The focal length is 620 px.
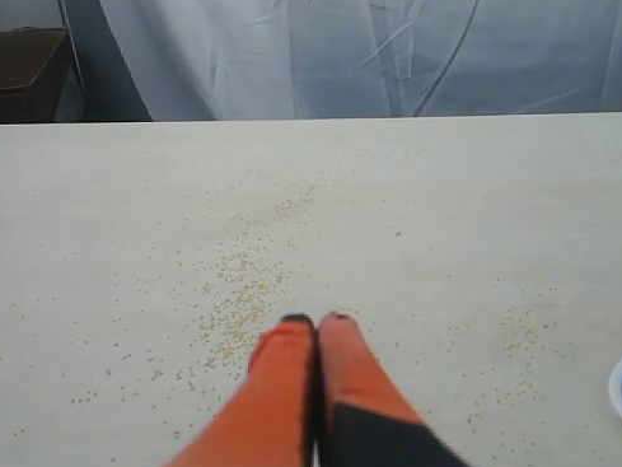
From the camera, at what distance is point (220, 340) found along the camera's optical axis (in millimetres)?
402

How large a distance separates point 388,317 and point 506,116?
0.362 metres

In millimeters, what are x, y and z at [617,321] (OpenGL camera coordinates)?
(195, -55, -406)

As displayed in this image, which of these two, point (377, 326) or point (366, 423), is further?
point (377, 326)

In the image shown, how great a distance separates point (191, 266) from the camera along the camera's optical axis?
46.8 centimetres

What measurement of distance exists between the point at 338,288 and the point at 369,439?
1.195 ft

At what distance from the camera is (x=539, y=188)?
0.547 metres

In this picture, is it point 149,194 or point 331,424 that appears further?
point 149,194

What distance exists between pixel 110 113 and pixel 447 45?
52.8 cm

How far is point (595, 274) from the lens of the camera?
447mm

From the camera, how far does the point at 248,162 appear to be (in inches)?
23.88

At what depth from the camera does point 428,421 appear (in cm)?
34.5

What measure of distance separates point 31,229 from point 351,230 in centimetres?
26.1

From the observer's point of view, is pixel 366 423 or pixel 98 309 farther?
pixel 98 309

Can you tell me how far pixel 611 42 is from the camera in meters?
0.755

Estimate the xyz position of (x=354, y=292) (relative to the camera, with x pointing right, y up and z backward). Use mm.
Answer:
(30, -40, -437)

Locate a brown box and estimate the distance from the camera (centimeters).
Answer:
(3, 60), 85.5 centimeters

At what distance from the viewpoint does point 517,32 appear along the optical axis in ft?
2.500
